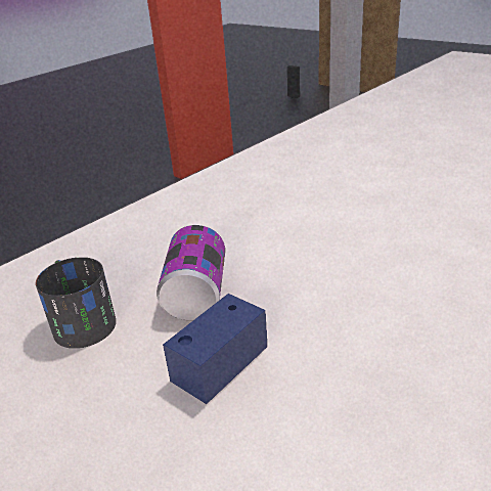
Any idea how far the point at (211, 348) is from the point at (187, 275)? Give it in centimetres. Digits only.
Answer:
10.8
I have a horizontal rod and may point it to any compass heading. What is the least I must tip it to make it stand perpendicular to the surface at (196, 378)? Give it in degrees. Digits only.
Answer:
0
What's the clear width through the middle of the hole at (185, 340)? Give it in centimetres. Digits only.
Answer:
1.4
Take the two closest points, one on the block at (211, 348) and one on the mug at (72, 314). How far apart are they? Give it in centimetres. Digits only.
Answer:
11.2
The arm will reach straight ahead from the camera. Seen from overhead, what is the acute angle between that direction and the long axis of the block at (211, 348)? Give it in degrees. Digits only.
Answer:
41
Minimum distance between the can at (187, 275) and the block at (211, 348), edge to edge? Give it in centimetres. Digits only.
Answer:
2.0
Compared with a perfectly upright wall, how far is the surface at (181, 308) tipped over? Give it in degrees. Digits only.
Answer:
0
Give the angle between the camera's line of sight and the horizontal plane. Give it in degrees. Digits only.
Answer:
32
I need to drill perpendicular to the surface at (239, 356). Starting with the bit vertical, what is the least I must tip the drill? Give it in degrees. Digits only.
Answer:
90
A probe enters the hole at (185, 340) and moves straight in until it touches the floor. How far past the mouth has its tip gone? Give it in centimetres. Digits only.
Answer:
0.4
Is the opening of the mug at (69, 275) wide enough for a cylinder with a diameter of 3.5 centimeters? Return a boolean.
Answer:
True
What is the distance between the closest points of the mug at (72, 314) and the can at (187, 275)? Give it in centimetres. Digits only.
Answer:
5.6
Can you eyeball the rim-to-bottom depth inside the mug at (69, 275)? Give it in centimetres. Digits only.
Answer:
7.0
